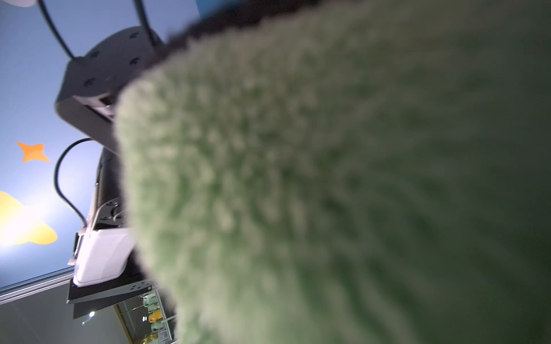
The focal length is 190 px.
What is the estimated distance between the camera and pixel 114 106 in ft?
0.390

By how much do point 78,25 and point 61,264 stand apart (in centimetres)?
70.5

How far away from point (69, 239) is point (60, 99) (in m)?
0.805

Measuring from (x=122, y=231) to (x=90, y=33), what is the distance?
53.3 cm

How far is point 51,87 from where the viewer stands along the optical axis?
18.93 inches

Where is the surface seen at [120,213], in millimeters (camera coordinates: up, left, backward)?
(-46, 161, -202)

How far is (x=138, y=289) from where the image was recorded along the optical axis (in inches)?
12.57

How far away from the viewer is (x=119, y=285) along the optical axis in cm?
29.0

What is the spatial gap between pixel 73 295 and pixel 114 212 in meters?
0.189

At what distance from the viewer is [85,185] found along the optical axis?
59.7 cm

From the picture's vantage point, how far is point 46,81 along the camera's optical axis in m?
0.474

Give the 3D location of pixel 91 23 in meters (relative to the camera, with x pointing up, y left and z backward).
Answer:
(0.327, 0.448, -0.470)

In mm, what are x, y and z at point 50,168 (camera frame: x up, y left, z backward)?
(-5, 633, -542)

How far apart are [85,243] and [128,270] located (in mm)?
91

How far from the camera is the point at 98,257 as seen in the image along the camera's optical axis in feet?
0.794

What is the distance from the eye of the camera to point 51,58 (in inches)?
18.20

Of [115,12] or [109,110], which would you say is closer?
[109,110]

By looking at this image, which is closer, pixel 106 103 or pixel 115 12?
pixel 106 103

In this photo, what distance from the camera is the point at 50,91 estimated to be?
1.585ft

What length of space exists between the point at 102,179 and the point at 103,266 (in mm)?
145
